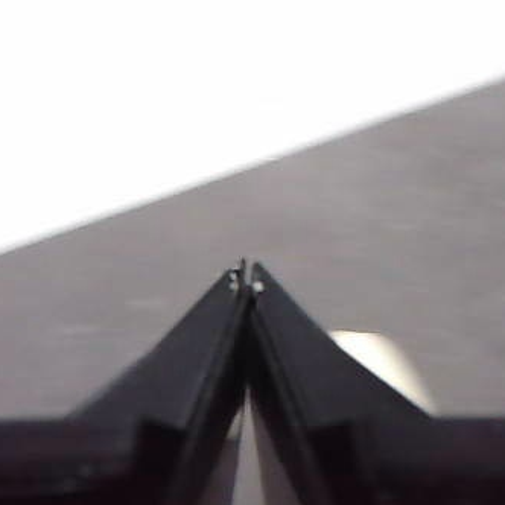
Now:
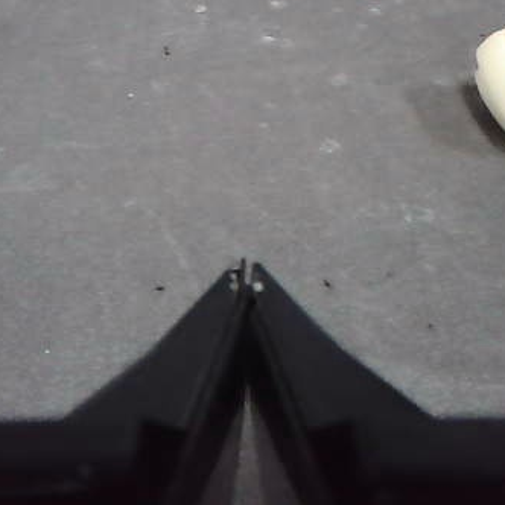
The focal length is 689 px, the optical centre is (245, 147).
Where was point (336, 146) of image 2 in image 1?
hidden
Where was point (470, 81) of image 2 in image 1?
hidden
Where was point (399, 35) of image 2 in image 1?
hidden
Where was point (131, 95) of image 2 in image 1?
hidden
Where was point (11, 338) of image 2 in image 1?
out of view
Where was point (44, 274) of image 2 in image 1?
out of view
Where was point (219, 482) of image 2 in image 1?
on the gripper
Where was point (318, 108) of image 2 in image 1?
hidden
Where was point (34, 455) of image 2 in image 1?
on the gripper
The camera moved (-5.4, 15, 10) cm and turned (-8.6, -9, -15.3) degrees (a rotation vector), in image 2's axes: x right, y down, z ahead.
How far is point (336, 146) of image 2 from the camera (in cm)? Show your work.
Same point in image 1: hidden, so can't triangulate
Estimated depth ~ 39.2 cm
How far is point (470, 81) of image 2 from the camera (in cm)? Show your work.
Same point in image 1: hidden, so can't triangulate
Estimated depth ~ 45.5 cm
